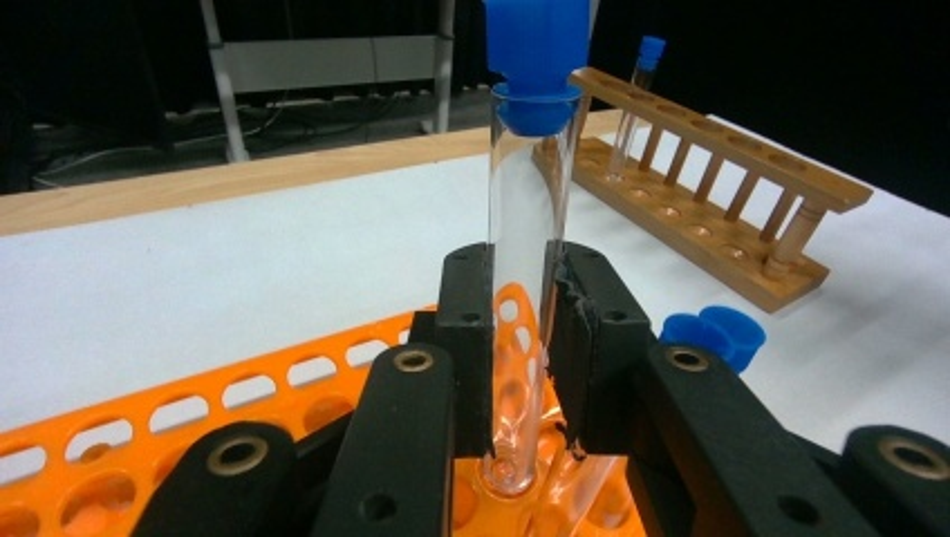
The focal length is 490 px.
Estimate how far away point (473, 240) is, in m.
0.350
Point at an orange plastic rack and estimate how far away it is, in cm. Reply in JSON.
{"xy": [99, 493], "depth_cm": 14.4}
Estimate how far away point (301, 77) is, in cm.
161.1
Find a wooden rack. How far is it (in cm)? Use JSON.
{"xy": [753, 256], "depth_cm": 34.2}
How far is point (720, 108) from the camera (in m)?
1.162
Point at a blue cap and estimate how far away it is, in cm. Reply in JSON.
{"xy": [720, 330], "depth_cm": 11.8}
